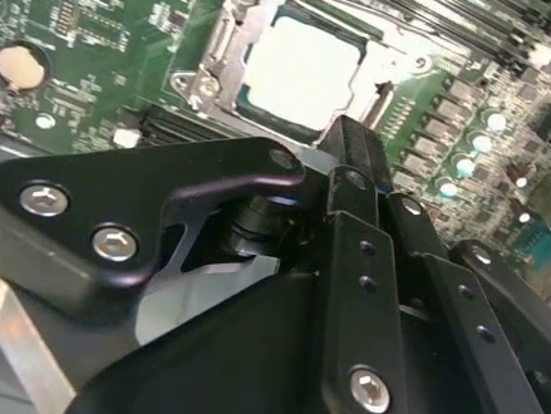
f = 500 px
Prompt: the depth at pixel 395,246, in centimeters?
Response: Around 11.0 centimeters.

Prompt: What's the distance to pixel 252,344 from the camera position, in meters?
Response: Around 0.072 meters.

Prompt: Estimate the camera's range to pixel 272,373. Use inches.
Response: Around 2.7 inches.

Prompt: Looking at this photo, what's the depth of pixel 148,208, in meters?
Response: Around 0.081 meters.

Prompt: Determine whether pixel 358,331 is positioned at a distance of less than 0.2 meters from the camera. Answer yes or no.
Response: Yes.

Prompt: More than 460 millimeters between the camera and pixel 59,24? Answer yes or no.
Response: No.

